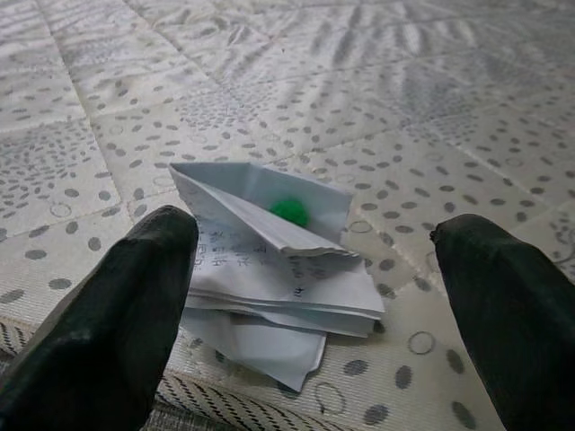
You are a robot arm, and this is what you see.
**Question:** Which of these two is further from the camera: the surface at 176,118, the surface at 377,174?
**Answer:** the surface at 176,118

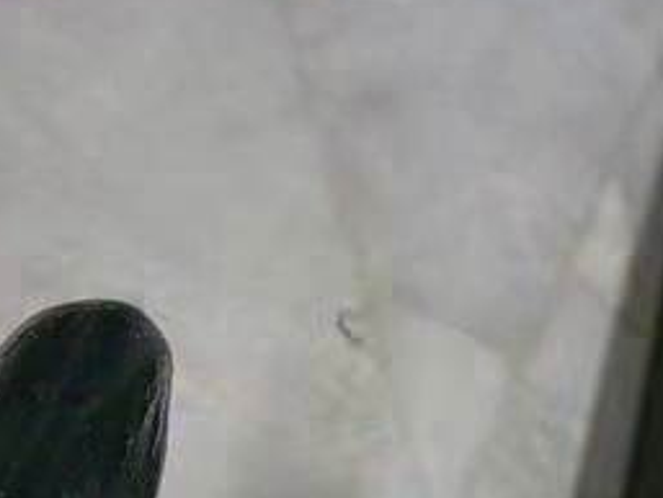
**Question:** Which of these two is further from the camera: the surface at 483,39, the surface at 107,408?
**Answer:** the surface at 483,39

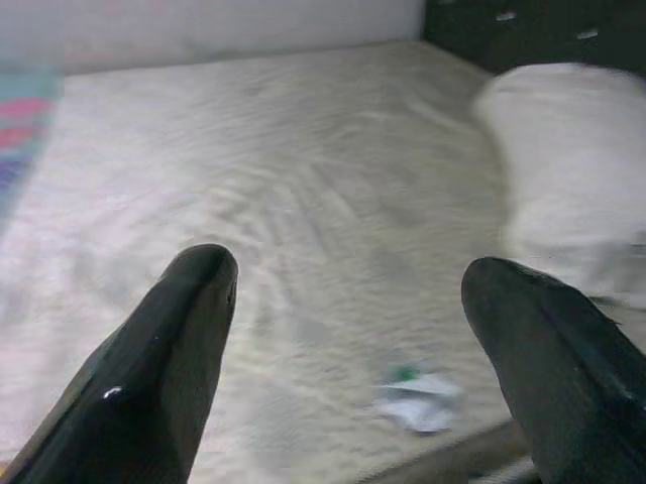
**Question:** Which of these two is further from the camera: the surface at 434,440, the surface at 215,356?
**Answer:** the surface at 434,440

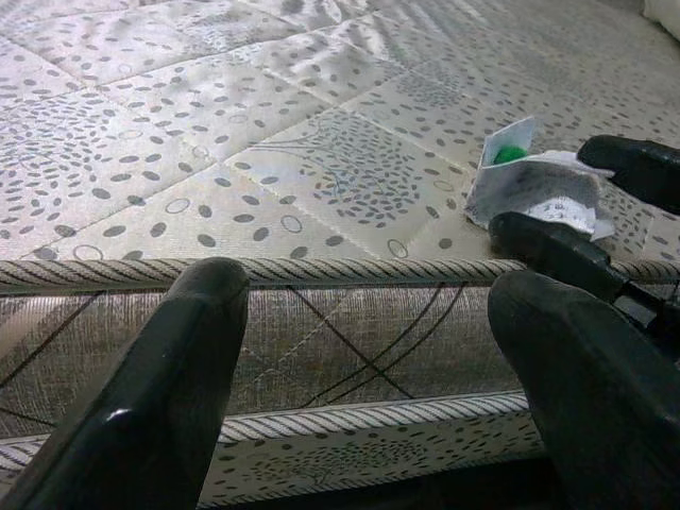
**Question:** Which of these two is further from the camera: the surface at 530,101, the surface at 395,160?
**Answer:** the surface at 530,101

